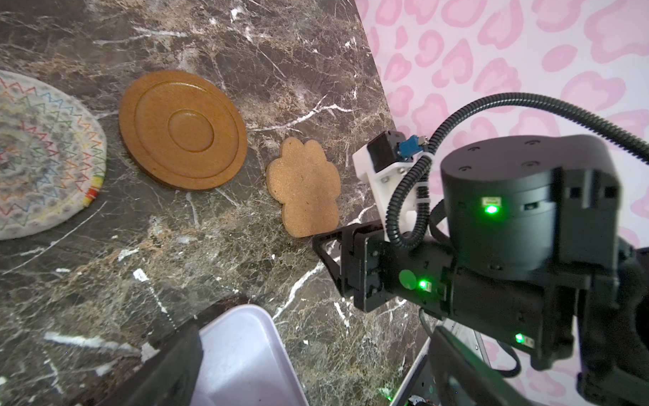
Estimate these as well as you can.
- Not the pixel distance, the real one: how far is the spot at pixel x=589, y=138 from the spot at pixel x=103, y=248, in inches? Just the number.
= 12.1
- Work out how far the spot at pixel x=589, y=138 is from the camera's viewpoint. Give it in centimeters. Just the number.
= 12.3
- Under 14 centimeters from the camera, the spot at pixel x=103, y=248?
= No
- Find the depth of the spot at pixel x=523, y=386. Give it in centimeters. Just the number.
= 55.5
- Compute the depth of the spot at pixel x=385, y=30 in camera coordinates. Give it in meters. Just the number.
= 0.532
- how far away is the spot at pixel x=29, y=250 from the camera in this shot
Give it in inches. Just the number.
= 5.9
